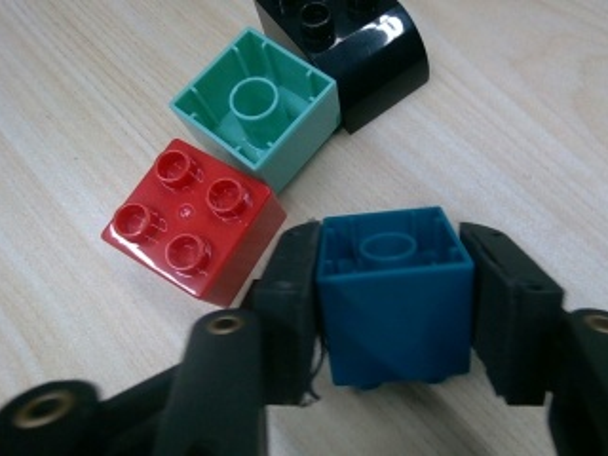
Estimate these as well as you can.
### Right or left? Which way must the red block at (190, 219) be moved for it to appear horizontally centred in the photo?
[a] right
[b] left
a

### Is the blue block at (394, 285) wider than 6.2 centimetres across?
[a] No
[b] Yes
a

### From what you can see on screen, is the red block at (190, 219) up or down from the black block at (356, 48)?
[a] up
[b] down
b

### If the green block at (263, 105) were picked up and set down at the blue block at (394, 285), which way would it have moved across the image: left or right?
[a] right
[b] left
a

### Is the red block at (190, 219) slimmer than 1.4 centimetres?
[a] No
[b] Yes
a

